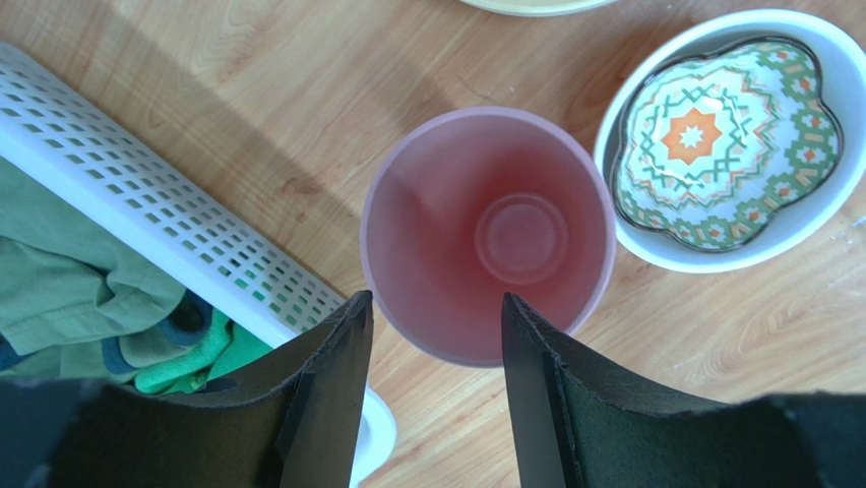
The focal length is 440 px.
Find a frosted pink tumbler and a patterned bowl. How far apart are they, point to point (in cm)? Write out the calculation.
Frosted pink tumbler: at (488, 219), depth: about 23.2 cm
Patterned bowl: at (729, 153), depth: about 23.0 cm
Difference across the image: about 13.2 cm
Depth difference = 23.2 - 23.0 = 0.2 cm
Straight-line distance = sqrt(difference across the image^2 + depth difference^2) = sqrt(13.2^2 + 0.2^2) = 13.2 cm
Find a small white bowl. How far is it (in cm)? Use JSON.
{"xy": [840, 55], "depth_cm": 17.6}
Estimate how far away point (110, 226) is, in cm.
18.3
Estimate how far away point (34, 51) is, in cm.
25.9
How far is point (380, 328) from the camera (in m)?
0.33
